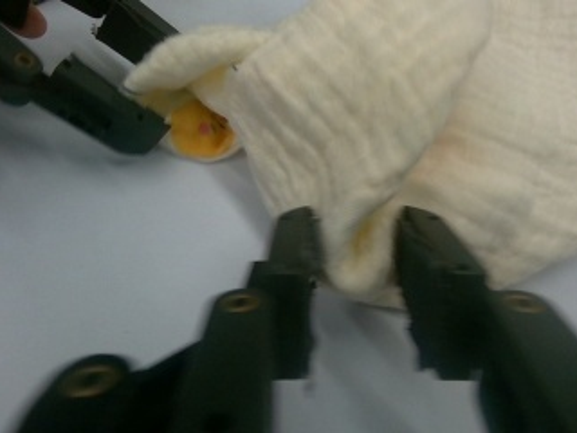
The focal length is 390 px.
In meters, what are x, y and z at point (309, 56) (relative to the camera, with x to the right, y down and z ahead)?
(0.006, -0.045, 0.110)

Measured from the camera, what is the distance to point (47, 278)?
149 millimetres

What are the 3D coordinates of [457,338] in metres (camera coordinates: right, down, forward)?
(0.031, 0.023, 0.070)

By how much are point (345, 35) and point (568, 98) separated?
0.10 m

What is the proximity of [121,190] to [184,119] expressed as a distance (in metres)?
0.04

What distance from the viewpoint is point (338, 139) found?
109 mm

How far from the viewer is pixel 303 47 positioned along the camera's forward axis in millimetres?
112

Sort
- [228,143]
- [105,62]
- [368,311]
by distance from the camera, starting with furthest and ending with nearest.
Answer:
[105,62] → [228,143] → [368,311]

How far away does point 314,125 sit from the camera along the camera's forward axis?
0.11 metres

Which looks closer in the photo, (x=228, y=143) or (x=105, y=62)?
(x=228, y=143)

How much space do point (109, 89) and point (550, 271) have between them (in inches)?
6.19

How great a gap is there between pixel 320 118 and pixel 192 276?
0.07 m

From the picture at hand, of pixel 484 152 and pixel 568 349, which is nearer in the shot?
pixel 568 349

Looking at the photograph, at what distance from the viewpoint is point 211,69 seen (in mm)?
146

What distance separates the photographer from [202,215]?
0.509 ft

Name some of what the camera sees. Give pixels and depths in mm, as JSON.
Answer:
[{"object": "cloth", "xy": [518, 136], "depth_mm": 123}]

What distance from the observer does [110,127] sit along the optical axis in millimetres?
148

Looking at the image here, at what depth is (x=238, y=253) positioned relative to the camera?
5.69 inches
